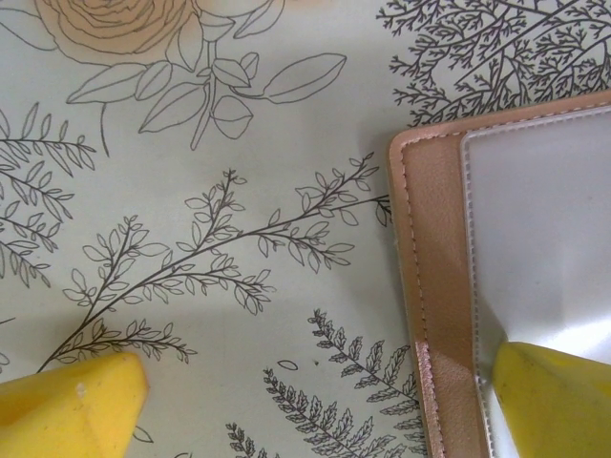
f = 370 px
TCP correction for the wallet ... 43mm to the right / 41mm up
